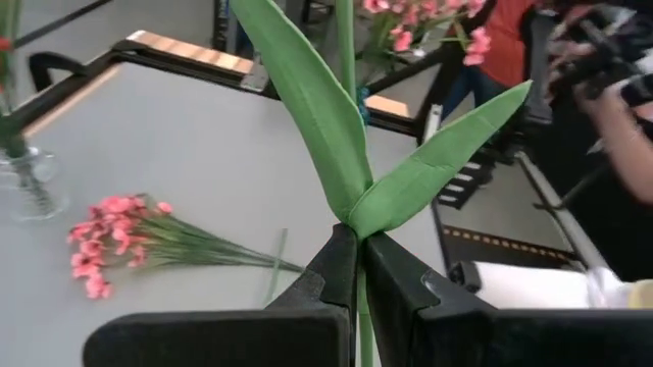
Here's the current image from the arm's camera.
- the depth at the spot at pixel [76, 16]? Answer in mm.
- 2554 millimetres
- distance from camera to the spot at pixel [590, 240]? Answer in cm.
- 211.0 centimetres
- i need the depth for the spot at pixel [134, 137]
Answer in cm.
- 58.4 centimetres
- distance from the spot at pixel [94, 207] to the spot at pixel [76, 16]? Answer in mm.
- 3008 millimetres
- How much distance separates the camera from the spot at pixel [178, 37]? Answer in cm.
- 271.2 centimetres
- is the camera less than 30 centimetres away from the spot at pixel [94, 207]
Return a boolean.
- False
